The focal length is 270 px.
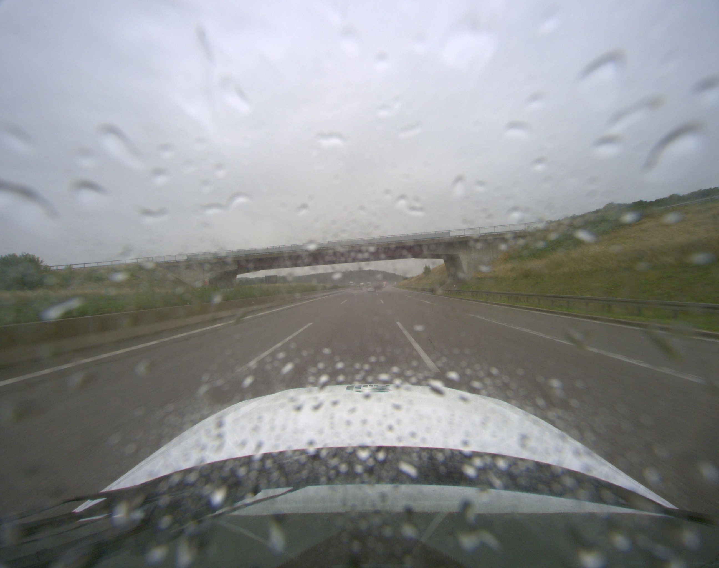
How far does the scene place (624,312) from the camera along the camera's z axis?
12.1 metres

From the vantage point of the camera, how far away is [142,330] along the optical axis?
863cm

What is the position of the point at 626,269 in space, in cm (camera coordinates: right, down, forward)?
(1602, -78, 1643)

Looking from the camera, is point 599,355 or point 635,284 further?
point 635,284

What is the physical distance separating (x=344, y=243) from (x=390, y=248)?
26.3ft

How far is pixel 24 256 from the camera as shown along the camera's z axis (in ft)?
144

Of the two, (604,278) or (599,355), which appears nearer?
(599,355)

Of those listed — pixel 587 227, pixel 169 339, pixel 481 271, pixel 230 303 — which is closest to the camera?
pixel 169 339

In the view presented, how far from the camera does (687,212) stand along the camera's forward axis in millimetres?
25859

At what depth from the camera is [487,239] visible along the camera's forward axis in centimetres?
4296

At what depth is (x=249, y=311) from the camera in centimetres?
1589

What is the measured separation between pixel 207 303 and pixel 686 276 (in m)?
23.1

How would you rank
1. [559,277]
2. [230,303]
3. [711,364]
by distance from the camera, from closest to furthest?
[711,364], [230,303], [559,277]

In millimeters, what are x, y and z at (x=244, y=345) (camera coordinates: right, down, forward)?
(-3082, 1595, 6928)

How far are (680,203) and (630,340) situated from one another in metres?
36.2

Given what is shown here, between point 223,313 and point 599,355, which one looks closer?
point 599,355

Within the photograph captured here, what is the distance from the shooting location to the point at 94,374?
4770 mm

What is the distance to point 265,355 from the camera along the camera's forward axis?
5.92 metres

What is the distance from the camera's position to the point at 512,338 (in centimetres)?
719

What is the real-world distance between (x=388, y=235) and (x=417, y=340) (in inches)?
1527

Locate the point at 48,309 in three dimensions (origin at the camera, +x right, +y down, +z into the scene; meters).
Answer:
(-8.02, 0.67, 6.83)

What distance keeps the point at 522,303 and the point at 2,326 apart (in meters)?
22.6

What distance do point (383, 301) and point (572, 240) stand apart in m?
24.0
